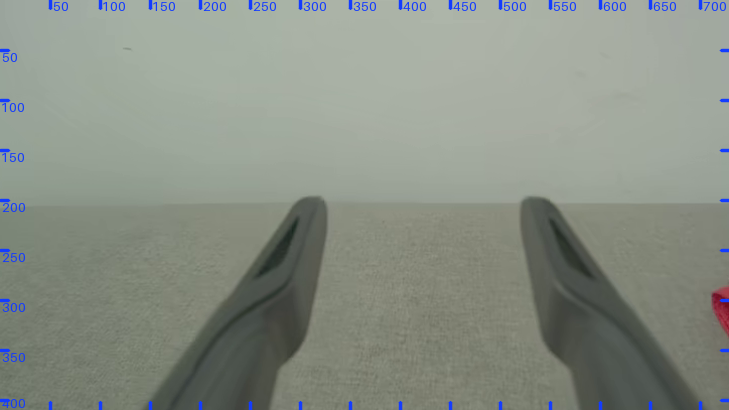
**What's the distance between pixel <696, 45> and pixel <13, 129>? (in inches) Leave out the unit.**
38.8

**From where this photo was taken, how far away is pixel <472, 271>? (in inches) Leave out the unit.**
14.7

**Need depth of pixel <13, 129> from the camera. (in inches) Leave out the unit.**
32.4

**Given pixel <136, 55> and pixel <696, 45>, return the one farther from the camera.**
pixel <136, 55>

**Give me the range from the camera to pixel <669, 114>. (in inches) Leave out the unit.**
21.9

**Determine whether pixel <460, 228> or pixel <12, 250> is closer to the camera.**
pixel <460, 228>

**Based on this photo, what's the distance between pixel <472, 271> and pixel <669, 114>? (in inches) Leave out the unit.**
14.8

